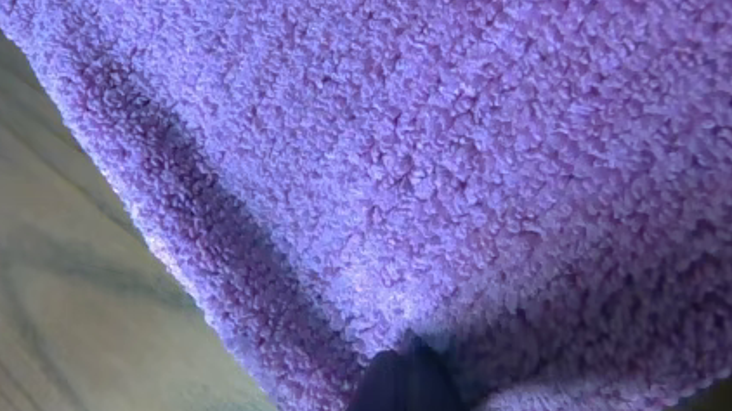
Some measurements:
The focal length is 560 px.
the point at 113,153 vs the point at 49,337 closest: The point at 113,153.
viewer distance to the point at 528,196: 0.08 m.
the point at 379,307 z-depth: 0.10 m.
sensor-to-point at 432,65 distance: 0.08 m.
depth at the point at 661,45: 0.07 m.
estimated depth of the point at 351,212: 0.10 m.
